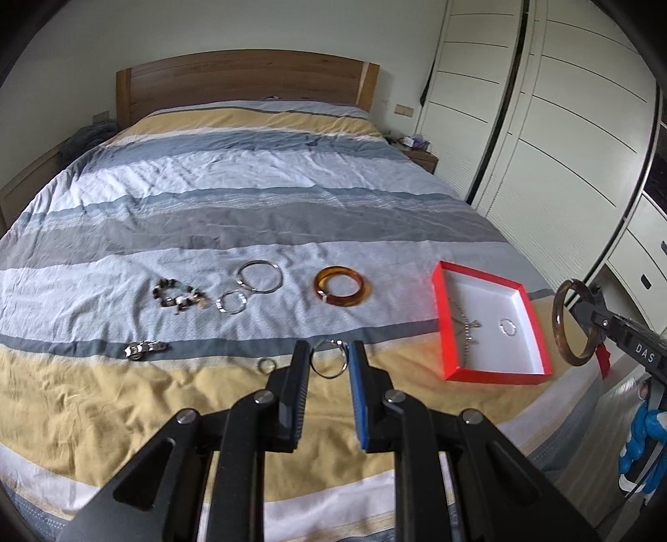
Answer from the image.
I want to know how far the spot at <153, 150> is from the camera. Roughly 0.764 meters.
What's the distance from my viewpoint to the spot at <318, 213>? Maybe 0.529 meters.
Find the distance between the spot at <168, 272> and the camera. It's about 0.340 meters away.
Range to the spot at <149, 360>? Roughly 0.241 meters from the viewpoint.
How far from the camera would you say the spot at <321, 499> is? That's 0.178 meters.
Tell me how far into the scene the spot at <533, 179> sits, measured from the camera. 0.957 meters or so.
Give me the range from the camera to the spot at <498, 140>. Depth: 1.127 meters.
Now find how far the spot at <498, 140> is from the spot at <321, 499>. Looks like 1.749 meters.
